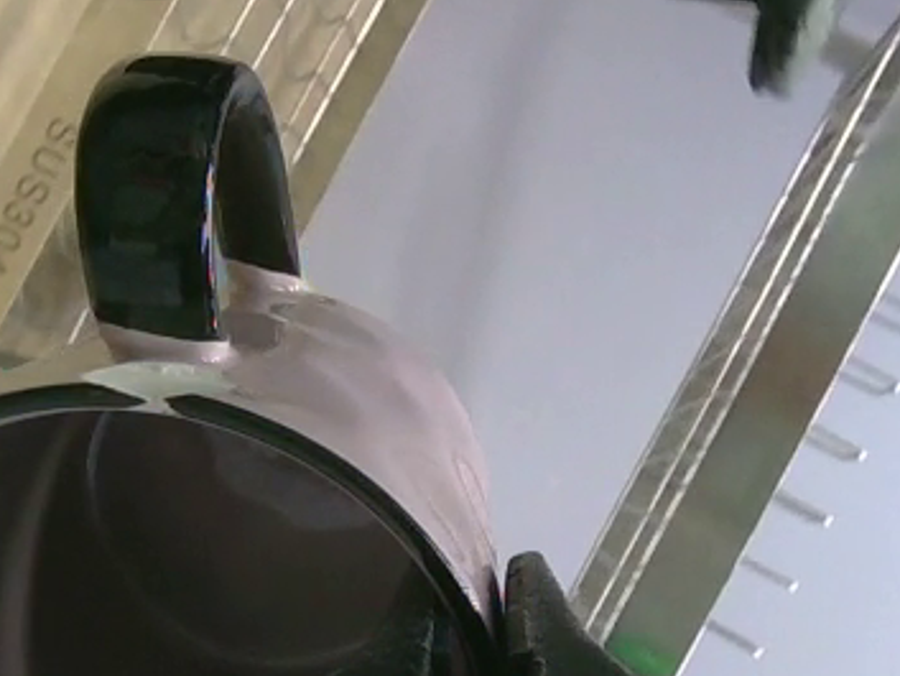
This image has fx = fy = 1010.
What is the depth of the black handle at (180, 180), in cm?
11.7
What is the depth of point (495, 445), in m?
0.765
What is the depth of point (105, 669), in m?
0.158
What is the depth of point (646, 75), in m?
0.816
